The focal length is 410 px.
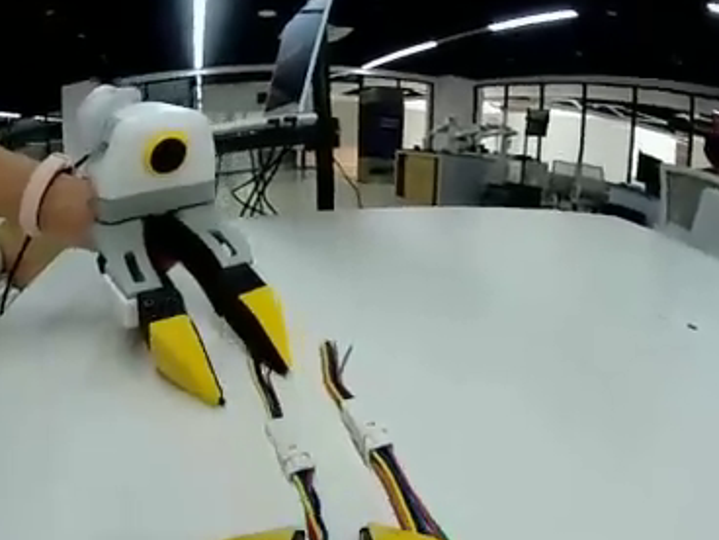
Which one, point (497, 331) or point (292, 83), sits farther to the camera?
point (292, 83)

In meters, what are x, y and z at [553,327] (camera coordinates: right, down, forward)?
(0.145, 0.037, 0.282)

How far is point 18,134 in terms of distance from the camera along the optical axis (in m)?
4.44

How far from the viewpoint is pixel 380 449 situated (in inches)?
5.77

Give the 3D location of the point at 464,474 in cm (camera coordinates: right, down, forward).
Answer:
(4.3, 7.8, 14.4)

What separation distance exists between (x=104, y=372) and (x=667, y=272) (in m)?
0.66

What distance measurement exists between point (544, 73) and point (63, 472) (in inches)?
278.37

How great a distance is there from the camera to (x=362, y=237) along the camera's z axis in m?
0.51

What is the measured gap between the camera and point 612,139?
4907 mm

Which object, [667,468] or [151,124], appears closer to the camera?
[667,468]

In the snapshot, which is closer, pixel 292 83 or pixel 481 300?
pixel 481 300

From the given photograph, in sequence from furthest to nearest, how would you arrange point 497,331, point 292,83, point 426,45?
1. point 426,45
2. point 292,83
3. point 497,331

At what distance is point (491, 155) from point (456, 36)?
168.0 cm

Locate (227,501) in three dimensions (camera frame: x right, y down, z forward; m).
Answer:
(-0.047, 0.082, 0.125)

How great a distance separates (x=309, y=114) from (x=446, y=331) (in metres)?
0.44

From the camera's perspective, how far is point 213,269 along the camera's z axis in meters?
0.23

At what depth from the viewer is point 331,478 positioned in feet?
0.46

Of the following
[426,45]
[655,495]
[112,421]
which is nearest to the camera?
[655,495]

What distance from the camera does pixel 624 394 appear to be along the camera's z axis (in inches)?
7.83

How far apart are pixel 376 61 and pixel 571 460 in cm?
655.3

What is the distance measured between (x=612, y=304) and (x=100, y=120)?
430mm

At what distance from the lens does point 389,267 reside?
1.302ft

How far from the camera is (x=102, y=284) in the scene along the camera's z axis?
13.48 inches
